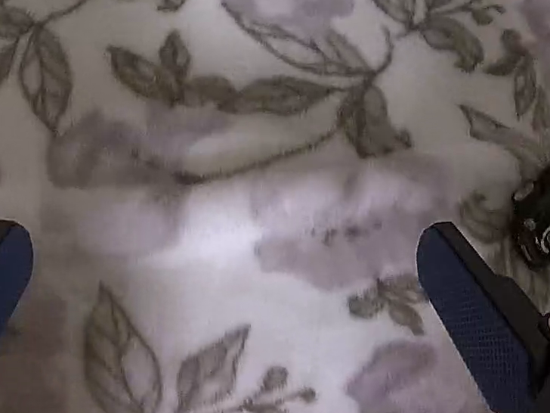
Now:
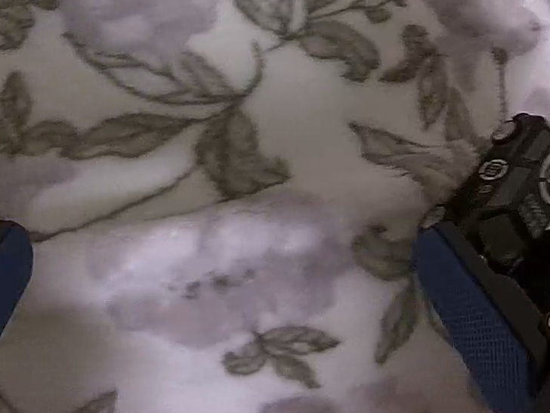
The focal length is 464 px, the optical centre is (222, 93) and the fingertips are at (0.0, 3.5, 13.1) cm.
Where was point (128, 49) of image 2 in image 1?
[278, 22]
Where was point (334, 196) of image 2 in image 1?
[449, 163]
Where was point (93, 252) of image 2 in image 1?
[243, 197]
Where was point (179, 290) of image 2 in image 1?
[318, 235]
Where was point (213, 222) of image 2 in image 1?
[349, 177]
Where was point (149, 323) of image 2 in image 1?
[287, 264]
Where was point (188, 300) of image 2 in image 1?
[324, 245]
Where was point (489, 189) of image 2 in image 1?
out of view
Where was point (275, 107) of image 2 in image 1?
[402, 85]
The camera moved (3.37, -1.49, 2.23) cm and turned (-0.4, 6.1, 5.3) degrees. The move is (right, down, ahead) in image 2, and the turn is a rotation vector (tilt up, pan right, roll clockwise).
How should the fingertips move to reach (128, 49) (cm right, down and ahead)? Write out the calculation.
In image 1: (278, 22)
Lens distortion: small
With the camera's turn undone = (278, 22) rotated by (0.4, -6.1, -5.3) degrees = (222, 17)
Parallax in x = 222 - 128 = 94 px
Pixels from centre = 222 - 222 = 0 px
Depth = (focal length * move right - pixels from centre * move ahead) / parallax = (464 * 3.37 - 0 * 2.23) / 94 = (1563.68 - 0) / 94 = 1563.68 / 94 = 16.6 cm
Right of the camera = (x - centre x) * depth / focal length = (128 - 222) * 16.6 / 464 = -3.4 cm
Down from the camera = (y - centre y) * depth / focal length = (49 - 93) * 16.6 / 464 = -1.6 cm
From the fingertips = (right, down, depth) - fingertips = (-3.4, -1.6, 16.6) - (0.0, 3.5, 13.1) = (-3.4, -5.1, 3.5) cm
Is that point where the fingertips would close? no
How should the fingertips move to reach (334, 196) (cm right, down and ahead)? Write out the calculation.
In image 1: (449, 163)
Lens distortion: too large to triangulate
Depth by eye: about 14.7 cm
Right of the camera: about 3.7 cm
Down from the camera: about 3.4 cm
From the fingertips = (right, down, depth) - fingertips = (3.7, 3.4, 14.7) - (0.0, 3.5, 13.1) = (3.7, -0.1, 1.6) cm
Is that point where the fingertips would close? no
